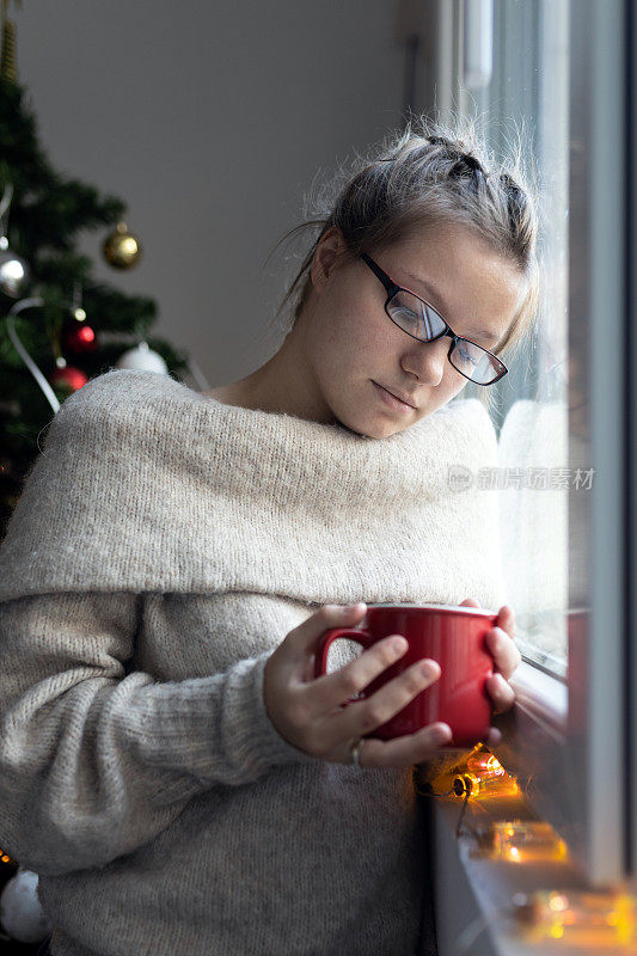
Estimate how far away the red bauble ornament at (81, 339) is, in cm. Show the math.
Opposite edges: (61, 338), (97, 338)
Real size ~ 7.7 cm
Size in the image = 97 - 61 = 36 px
Focal length ~ 860 px
Distance = focal length * real size / size in the image = 860 * 7.7 / 36 = 183.9 cm
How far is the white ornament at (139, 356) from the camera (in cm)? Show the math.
Opposite edges: (116, 363), (168, 371)
Real size ~ 11.0 cm
Size in the image = sqrt((168 - 116)**2 + (371 - 363)**2) = 53 px
Distance = focal length * real size / size in the image = 860 * 11.0 / 53 = 178.5 cm
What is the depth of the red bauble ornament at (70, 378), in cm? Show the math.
Opposite edges: (52, 379), (88, 379)
Real size ~ 7.5 cm
Size in the image = 88 - 52 = 36 px
Distance = focal length * real size / size in the image = 860 * 7.5 / 36 = 179.2 cm
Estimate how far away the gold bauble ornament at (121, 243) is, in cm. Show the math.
Opposite edges: (108, 233), (134, 267)
Real size ~ 9.5 cm
Size in the image = sqrt((134 - 108)**2 + (267 - 233)**2) = 43 px
Distance = focal length * real size / size in the image = 860 * 9.5 / 43 = 190.0 cm
